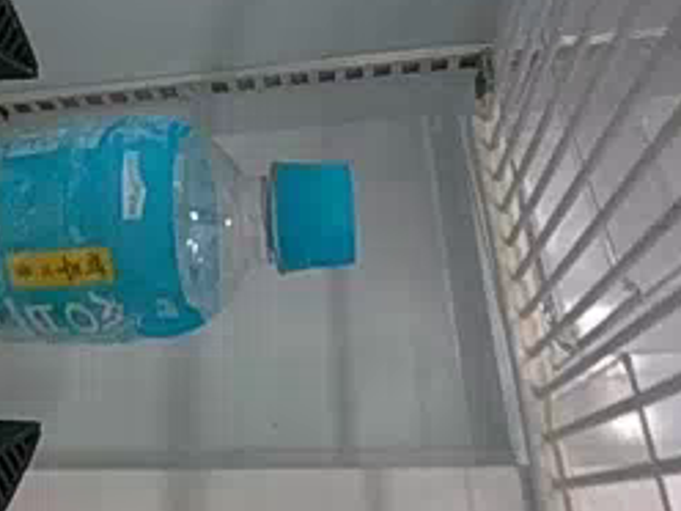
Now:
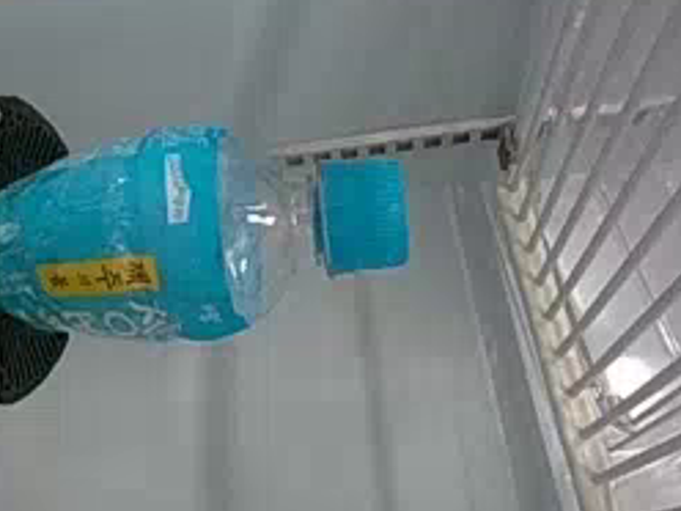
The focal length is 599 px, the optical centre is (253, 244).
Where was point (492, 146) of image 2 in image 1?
[470, 75]
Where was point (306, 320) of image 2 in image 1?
hidden
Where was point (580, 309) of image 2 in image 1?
[539, 225]
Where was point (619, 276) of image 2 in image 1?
[573, 188]
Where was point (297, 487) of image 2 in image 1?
[259, 397]
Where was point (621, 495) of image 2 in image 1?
[560, 406]
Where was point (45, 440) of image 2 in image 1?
[17, 347]
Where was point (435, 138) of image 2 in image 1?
[413, 64]
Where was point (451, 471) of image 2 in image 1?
[406, 386]
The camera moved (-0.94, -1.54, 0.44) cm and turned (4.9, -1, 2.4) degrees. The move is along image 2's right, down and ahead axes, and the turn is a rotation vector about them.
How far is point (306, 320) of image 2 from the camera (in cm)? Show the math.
Match in image 1: hidden, so can't triangulate
Estimated depth ≈ 31.4 cm
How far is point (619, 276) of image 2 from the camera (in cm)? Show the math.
Match in image 1: (573, 188)
Lens distortion: small
With the camera's turn undone = (573, 188) rotated by (-4.9, 1, -2.4) degrees = (583, 225)
Disparity in y = 225 - 276 = -51 px
Pixels from centre = 225 - 244 = -19 px
Depth = (focal length × move down - pixels from centre × move ahead) / disparity = (599 × (-1.54) - (-19) × 0.44) / (-51) = (-922.46 - (-8.36)) / (-51) = -914.1 / (-51) = 17.9 cm
